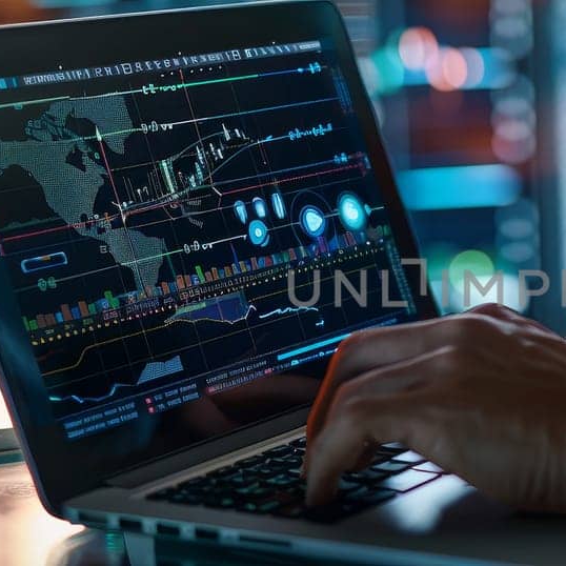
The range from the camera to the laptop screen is 85.8 cm.
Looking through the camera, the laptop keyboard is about 77.4 cm away.
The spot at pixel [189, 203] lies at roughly 86.9 cm from the camera.
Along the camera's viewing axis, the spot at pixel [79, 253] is 82.0 cm out.
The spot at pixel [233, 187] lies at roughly 89.1 cm from the camera.
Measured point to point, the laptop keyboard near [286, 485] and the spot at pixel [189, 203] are 16.5 cm apart.
